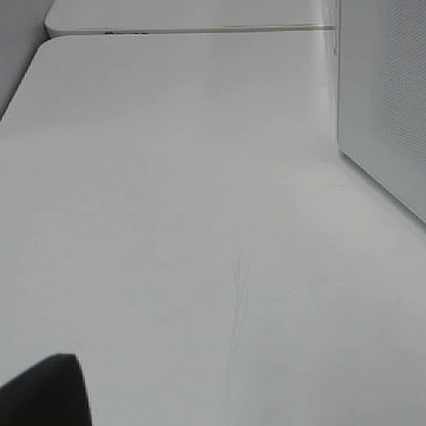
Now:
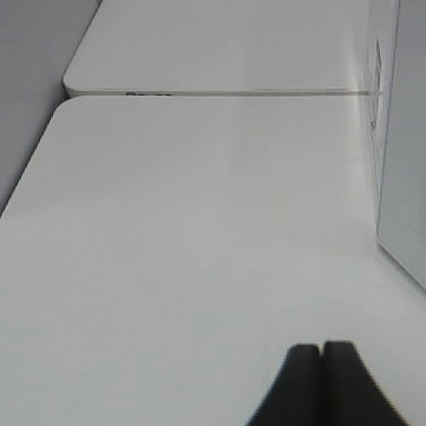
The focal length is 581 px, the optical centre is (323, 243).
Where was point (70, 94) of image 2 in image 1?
[51, 35]
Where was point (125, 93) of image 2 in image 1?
[104, 33]
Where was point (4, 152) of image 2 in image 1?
out of view
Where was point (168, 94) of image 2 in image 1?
[144, 33]
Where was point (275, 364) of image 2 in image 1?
[246, 250]
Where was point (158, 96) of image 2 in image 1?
[135, 34]
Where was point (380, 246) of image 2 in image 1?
[341, 152]
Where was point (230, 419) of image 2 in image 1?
[207, 294]
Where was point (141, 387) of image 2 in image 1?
[126, 272]
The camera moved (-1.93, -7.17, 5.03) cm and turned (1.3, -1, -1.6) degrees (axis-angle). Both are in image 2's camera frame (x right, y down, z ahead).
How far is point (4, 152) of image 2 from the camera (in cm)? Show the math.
In image 1: out of view, so can't triangulate
Estimated depth: about 54.0 cm
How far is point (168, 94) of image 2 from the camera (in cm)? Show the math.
In image 1: (144, 33)
Lens distortion: small
With the camera's turn undone = (144, 33) rotated by (-1.3, 1, 1.6) degrees = (162, 44)
Disparity in y = 44 - 94 = -50 px
Pixels from centre = 44 - 243 = -199 px
Depth = (focal length * move down - pixels from centre * move ahead) / disparity = (581 * (-7.17) - (-199) * 5.03) / (-50) = (-4165.77 - (-1000.97)) / (-50) = -3164.8 / (-50) = 63.3 cm
